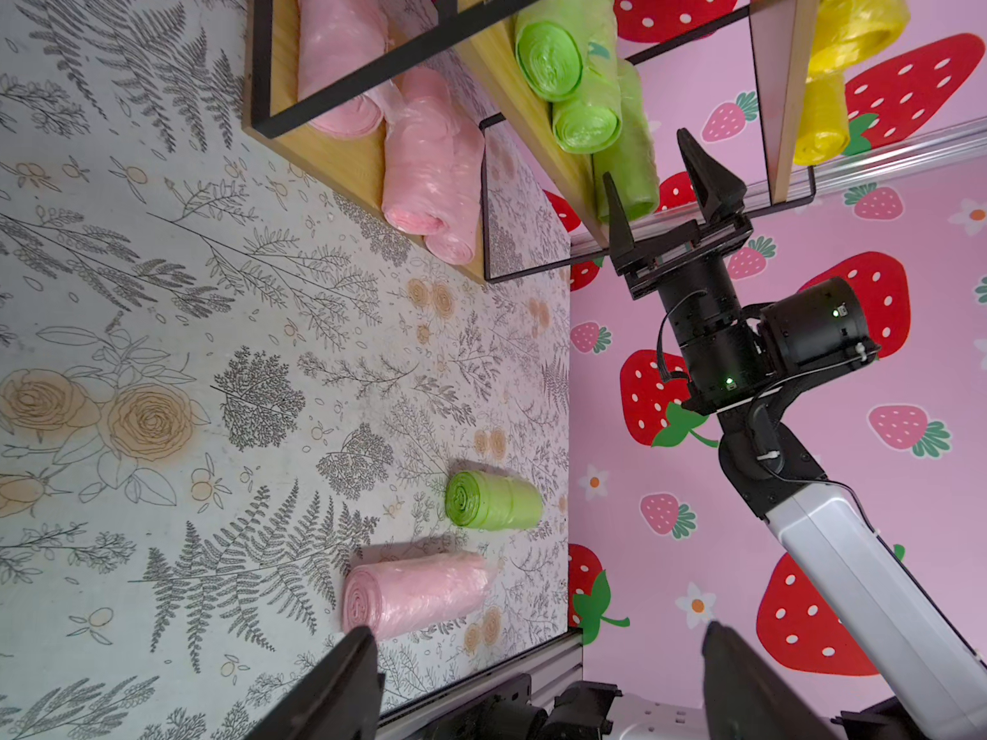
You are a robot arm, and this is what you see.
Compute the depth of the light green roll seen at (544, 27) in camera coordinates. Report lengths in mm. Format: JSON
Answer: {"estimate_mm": 266}
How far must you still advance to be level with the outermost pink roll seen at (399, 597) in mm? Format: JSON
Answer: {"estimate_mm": 159}
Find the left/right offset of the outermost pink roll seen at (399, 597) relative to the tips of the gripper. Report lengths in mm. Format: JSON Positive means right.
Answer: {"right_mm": -110}
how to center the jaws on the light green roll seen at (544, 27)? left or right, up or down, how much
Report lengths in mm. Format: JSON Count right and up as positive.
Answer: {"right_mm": -2, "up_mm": 160}
